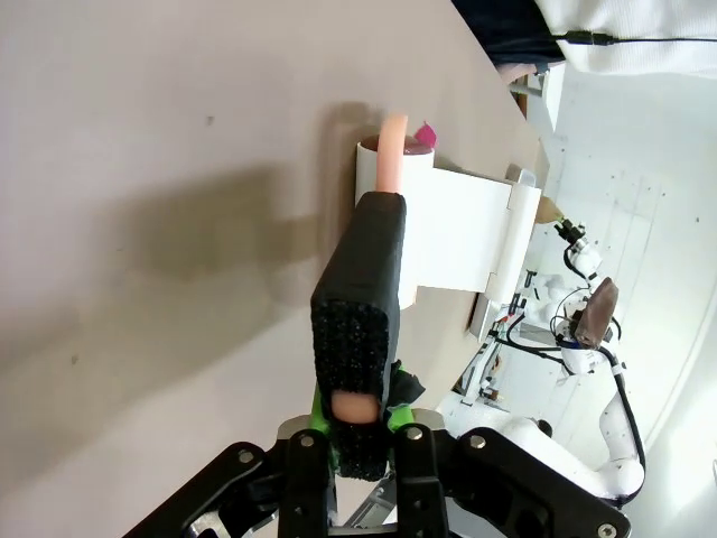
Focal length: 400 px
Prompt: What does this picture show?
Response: A robot gripper holds a black foam-like block with a peach-coloured rod through it above a pale tabletop, near a white cylinder and a white sheet, with robotic arms in the background.

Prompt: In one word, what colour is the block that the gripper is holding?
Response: Black

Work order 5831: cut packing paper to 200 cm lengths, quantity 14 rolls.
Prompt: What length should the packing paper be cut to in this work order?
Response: The packing paper should be cut to 200 cm lengths.

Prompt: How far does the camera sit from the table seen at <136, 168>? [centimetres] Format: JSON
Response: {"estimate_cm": 11.2}

